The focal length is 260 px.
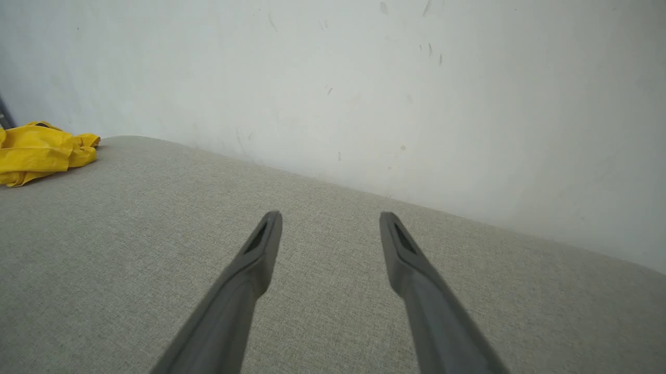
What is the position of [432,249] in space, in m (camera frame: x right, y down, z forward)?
(0.117, 0.074, 0.295)

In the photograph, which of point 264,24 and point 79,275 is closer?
point 79,275

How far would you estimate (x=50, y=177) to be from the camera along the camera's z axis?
14.81 inches

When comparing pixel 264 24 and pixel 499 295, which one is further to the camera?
pixel 264 24

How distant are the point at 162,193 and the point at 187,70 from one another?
14.39 inches

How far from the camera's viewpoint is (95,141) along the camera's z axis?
1.570 ft

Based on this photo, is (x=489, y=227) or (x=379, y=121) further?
(x=379, y=121)

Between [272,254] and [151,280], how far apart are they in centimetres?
20.6

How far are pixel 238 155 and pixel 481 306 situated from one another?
22.86 inches

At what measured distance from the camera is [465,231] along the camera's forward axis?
0.34m

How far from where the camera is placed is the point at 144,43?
585 millimetres

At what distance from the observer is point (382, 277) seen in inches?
9.91

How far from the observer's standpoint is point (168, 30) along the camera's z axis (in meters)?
0.54

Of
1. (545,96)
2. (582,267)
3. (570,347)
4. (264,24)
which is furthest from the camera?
(264,24)

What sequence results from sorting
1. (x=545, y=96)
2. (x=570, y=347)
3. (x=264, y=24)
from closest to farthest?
(x=570, y=347) < (x=545, y=96) < (x=264, y=24)

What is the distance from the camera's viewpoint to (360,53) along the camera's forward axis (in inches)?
16.15

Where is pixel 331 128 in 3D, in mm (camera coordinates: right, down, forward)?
(1, -111, 498)

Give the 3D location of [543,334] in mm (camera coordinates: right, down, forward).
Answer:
(185, 129, 213)

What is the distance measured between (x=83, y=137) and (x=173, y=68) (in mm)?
240

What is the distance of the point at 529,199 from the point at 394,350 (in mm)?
368

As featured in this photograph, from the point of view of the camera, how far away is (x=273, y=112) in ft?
1.76

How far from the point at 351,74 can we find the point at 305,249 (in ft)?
1.01

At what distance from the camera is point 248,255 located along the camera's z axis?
8.5 cm
